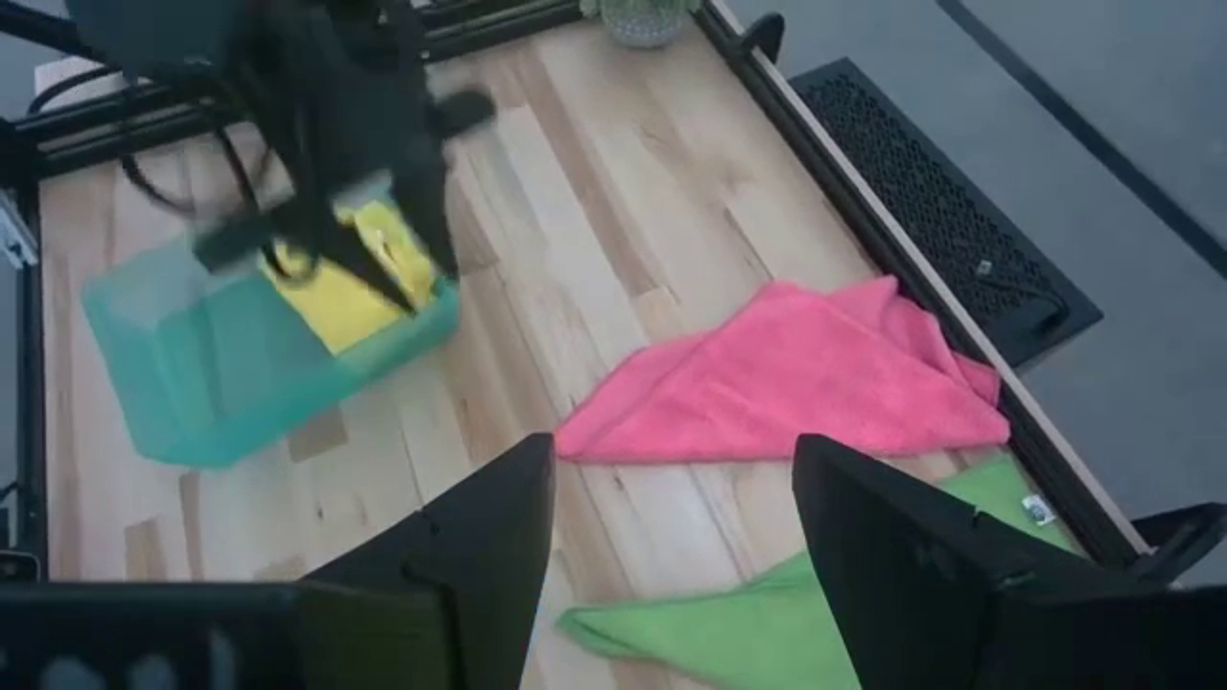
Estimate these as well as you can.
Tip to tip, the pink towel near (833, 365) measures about 29.8 cm.
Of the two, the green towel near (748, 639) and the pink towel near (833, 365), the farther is the pink towel.
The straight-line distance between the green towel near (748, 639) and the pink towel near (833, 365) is 22.7 cm.
